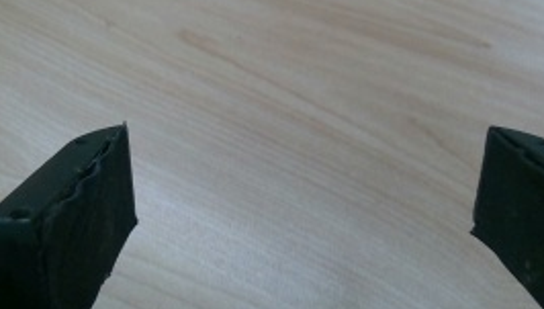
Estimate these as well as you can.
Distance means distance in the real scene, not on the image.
The distance of the spot at pixel (455, 97) from the spot at pixel (528, 226) is about 137 millimeters.
The segment joining the spot at pixel (489, 256) and the spot at pixel (156, 74) has a length of 161 millimeters.
The camera is separated from the spot at pixel (489, 256) by 176 millimeters.
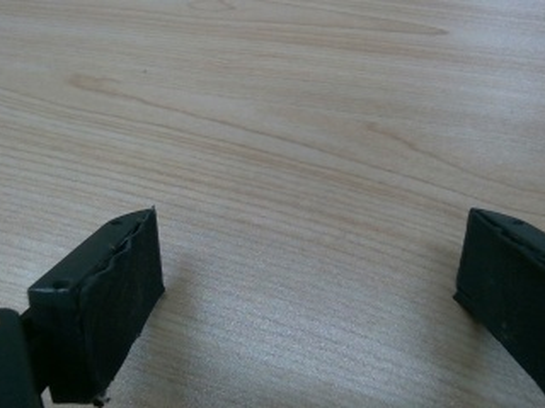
The distance of the spot at pixel (77, 391) from the spot at pixel (285, 332) is about 50 millimeters.
The segment joining the spot at pixel (511, 41) and the spot at pixel (92, 85) has a length of 169 millimeters.
The camera is separated from the spot at pixel (269, 298) by 101 millimeters.
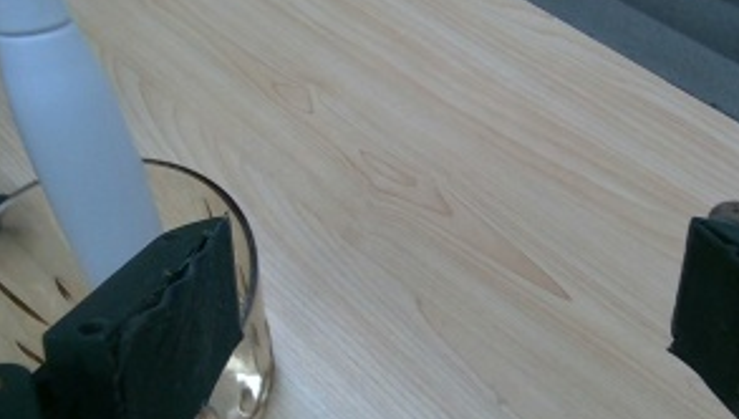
The distance of the spot at pixel (394, 54) from the spot at pixel (717, 410) is about 260 millimeters.
The segment joining the spot at pixel (535, 228) and the spot at pixel (457, 203) has a length of 43 millimeters.
The camera is separated from the spot at pixel (394, 54) by 346 millimeters.
